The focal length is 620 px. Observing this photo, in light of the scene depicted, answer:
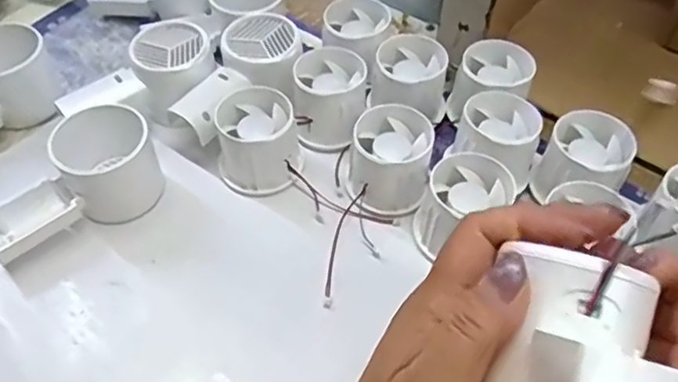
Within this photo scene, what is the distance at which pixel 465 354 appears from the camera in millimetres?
210

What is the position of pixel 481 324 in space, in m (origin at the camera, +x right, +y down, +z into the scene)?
(0.048, 0.045, 0.211)

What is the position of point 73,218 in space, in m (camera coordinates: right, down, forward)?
(-0.167, 0.018, 0.393)

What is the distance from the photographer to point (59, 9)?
0.54 meters

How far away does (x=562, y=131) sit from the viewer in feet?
1.35

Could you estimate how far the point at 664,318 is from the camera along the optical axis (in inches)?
8.94

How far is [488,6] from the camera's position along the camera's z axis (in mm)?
458

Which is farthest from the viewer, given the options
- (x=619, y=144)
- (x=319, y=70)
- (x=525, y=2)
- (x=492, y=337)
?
(x=525, y=2)

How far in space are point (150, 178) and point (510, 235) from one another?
10.54 inches

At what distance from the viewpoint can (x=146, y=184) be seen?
41.9 cm

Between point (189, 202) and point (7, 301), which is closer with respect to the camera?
point (7, 301)

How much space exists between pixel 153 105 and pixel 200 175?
6.7cm

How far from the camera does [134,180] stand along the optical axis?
41.7 cm

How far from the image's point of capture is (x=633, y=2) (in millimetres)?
588

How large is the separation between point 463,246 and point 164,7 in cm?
36.7

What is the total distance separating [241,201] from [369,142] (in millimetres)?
95

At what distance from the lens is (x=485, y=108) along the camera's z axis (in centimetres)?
41.5

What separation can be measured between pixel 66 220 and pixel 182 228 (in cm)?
7.0

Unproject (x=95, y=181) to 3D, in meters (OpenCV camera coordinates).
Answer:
(-0.158, -0.006, 0.403)

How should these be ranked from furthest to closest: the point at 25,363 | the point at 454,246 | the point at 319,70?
the point at 319,70 > the point at 25,363 > the point at 454,246

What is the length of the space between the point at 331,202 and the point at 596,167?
170 mm

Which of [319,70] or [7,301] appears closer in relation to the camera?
[7,301]

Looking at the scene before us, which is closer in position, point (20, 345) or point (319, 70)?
point (20, 345)
